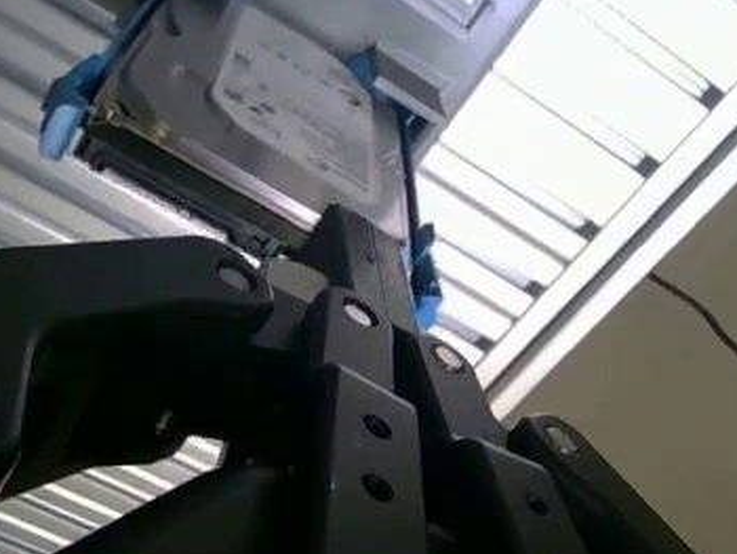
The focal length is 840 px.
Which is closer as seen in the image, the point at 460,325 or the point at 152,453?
the point at 152,453

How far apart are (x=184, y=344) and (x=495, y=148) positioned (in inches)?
11.72

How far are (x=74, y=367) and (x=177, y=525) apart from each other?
0.082 feet

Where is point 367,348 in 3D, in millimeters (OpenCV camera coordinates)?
(0, 10, 111)

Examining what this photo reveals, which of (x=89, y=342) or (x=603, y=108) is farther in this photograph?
(x=603, y=108)

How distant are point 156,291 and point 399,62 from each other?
26.6 centimetres

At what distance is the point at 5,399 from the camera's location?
0.236 feet

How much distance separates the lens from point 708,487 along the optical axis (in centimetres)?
162.8

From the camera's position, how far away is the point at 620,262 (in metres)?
0.412

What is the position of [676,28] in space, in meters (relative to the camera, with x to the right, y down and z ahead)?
(0.129, -0.104, 0.355)

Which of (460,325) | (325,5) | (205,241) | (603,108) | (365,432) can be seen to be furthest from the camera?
(460,325)

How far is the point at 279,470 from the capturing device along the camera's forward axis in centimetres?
8.9

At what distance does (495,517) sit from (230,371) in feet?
0.129

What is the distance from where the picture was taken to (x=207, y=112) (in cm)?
23.2

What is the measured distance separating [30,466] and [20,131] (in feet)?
1.025

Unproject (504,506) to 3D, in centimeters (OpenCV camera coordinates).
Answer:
(1.4, 2.4, 8.8)

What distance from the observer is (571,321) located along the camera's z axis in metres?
0.427

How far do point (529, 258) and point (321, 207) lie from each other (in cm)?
20.3

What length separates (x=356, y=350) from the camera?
0.356 ft

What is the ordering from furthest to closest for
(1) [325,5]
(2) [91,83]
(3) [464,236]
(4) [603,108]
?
1. (3) [464,236]
2. (4) [603,108]
3. (1) [325,5]
4. (2) [91,83]

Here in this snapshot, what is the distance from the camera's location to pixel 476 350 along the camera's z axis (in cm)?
43.9

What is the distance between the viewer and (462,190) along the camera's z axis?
390mm

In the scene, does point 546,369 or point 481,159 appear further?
point 546,369
